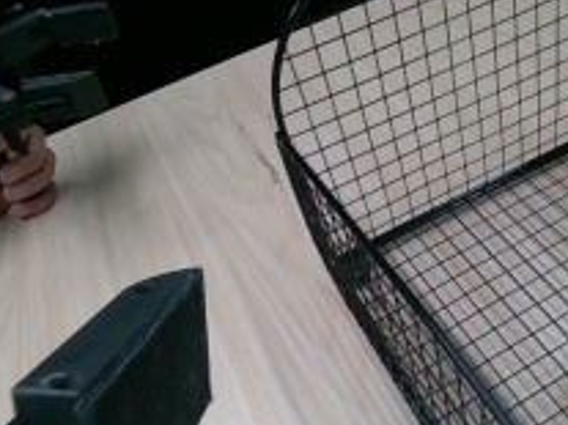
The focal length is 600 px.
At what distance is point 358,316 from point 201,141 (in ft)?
0.753

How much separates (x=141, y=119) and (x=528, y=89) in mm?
316

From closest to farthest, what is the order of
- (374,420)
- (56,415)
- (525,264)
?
(56,415), (374,420), (525,264)

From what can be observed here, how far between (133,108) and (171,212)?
162 mm

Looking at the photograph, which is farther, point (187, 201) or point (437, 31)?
point (437, 31)

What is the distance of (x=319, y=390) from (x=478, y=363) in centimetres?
7.8

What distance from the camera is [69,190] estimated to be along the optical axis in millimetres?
482

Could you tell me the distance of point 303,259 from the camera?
35.7 centimetres

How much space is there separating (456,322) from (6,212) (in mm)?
355

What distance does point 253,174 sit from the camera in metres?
0.432

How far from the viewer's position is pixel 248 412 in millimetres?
291

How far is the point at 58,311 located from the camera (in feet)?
1.265

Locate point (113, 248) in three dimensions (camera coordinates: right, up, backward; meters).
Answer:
(-0.110, -0.025, -0.416)

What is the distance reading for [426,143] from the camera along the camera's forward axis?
40.1 centimetres

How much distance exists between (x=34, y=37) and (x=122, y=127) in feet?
0.363

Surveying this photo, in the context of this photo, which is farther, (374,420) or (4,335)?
(4,335)

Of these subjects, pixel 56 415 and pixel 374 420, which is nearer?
pixel 56 415

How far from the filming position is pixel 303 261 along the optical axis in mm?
355

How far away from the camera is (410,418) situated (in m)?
0.262

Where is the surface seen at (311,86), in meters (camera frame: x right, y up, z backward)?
(0.024, 0.103, -0.499)

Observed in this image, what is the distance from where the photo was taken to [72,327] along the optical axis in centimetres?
37.2

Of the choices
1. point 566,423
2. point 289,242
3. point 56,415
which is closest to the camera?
point 56,415

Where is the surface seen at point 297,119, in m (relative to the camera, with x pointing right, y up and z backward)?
(0.013, 0.071, -0.470)
